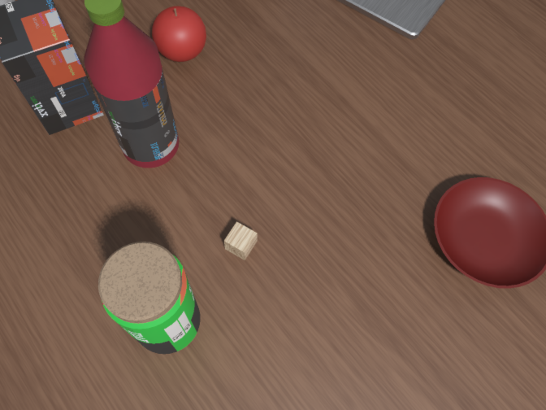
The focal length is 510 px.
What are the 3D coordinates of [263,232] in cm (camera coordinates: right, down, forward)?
(-1.1, 3.1, 58.8)

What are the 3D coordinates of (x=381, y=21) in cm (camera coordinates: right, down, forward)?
(15.3, -25.8, 72.2)

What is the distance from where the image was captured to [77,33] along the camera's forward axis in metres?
0.70

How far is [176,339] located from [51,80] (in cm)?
31.2

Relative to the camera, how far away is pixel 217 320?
543mm

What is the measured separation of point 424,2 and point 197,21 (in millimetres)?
328

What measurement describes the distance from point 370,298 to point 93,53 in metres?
0.37

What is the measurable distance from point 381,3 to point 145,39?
0.39 m

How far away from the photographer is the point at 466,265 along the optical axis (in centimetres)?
57.1

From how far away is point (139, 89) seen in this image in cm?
48.8

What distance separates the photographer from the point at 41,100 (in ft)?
1.89

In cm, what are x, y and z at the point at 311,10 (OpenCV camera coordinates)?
(5.5, -27.7, 73.3)

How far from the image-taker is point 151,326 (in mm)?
406

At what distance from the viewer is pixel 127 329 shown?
415 mm

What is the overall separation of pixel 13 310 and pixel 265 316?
0.27 m

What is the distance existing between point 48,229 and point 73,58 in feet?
0.62

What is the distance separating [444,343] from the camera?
1.780 feet

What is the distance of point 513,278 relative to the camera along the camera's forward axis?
22.04 inches
